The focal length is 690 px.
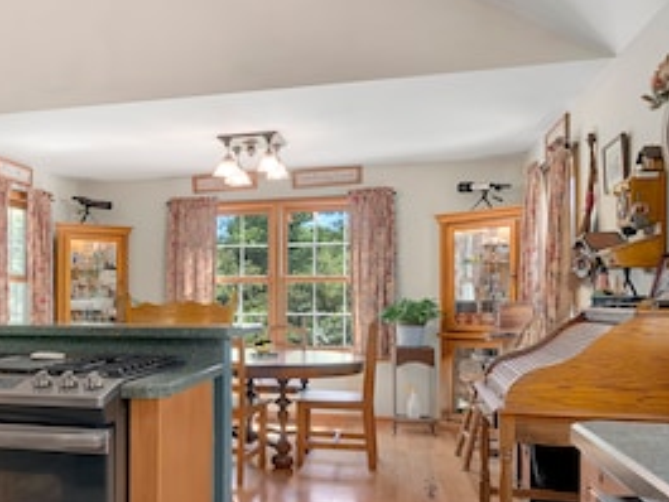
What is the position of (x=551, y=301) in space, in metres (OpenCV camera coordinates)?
(1.23, 0.31, 4.56)

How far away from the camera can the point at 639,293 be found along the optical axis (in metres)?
3.44

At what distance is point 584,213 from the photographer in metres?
4.14

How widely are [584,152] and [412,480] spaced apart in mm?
2121

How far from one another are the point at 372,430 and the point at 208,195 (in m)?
3.04

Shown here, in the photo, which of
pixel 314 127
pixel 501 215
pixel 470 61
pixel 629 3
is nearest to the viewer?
pixel 629 3

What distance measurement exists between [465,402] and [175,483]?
166 inches

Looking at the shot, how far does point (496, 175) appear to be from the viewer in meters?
6.40

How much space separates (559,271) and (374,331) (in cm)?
112

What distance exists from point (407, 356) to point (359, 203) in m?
1.43

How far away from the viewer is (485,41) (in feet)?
12.7

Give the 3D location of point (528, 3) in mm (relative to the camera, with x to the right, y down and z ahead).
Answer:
(867, -1167, 3667)

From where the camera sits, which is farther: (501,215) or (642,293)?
(501,215)

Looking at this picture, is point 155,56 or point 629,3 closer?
point 629,3

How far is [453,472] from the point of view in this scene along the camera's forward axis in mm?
4623

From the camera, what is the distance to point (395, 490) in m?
4.10

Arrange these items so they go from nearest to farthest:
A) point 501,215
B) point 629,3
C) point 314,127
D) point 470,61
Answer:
point 629,3 < point 470,61 < point 314,127 < point 501,215

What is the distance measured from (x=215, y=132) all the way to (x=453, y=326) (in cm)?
275

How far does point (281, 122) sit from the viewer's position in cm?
475

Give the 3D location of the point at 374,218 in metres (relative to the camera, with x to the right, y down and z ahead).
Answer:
(0.30, -0.28, 6.41)

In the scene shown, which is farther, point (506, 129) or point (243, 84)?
point (506, 129)

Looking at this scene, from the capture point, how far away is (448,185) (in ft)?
21.2

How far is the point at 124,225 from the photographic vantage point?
262 inches
